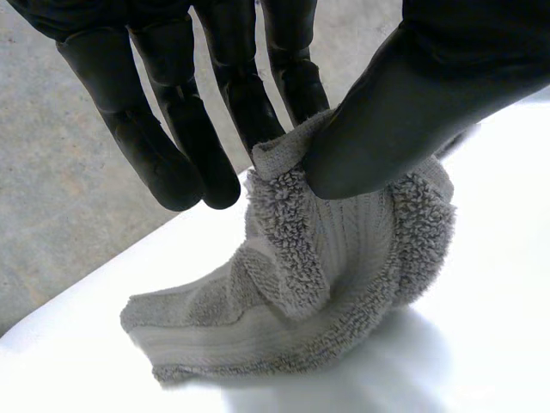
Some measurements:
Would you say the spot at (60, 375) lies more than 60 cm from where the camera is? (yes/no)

No

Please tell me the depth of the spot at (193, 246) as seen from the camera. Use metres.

Maybe 0.482 m.

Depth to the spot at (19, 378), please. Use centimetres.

Maybe 40.9 cm.

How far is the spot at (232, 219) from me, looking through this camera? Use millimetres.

Depth: 496 mm.

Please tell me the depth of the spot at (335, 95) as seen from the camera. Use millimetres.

Approximately 763 mm.

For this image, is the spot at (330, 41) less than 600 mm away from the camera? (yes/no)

No

